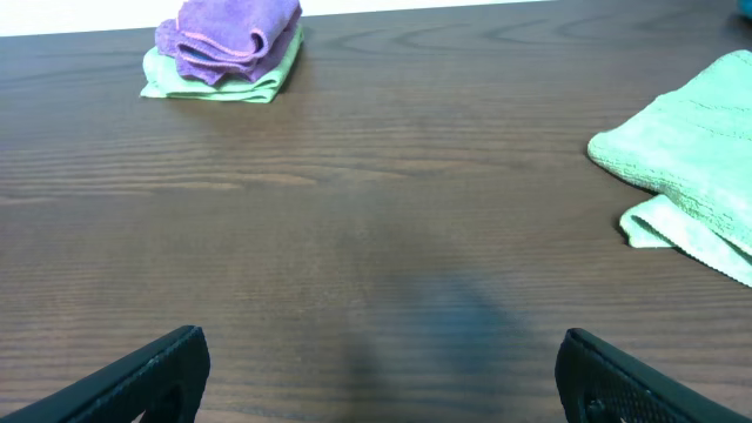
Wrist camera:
The green cloth located at (x=677, y=152), left or right of the fingertips, and how much?
Answer:
right by 9.6 in
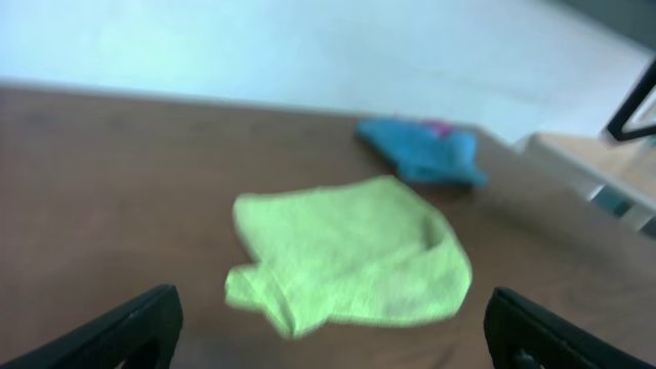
The green cloth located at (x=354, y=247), left or right of the fingertips, and how much?
Answer:
right by 1.3 in
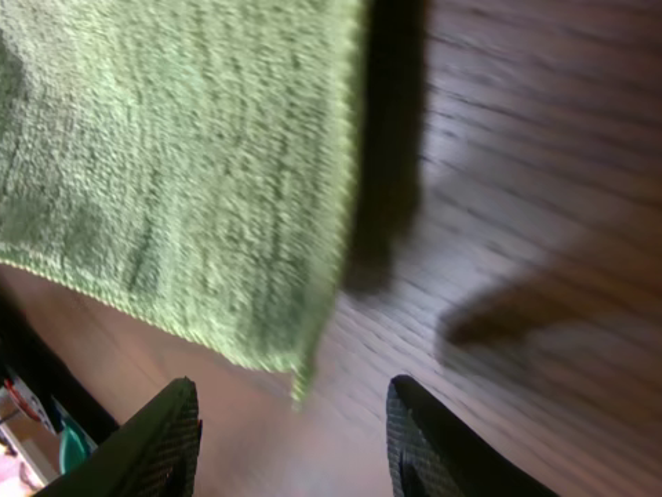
The green cloth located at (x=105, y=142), left or right of the fingertips, and how much?
Answer:
left by 2.1 in
